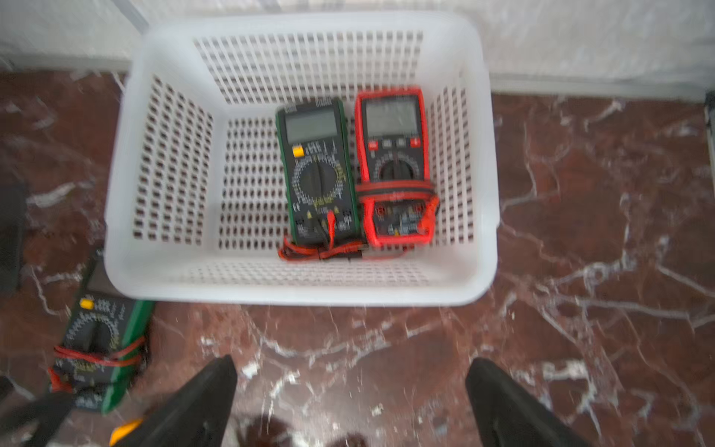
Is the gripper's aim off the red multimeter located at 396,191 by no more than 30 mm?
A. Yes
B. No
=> B
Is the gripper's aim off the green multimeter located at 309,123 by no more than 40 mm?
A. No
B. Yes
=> A
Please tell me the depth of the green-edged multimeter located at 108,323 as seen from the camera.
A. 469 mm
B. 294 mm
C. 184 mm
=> B
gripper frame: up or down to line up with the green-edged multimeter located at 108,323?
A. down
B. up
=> A
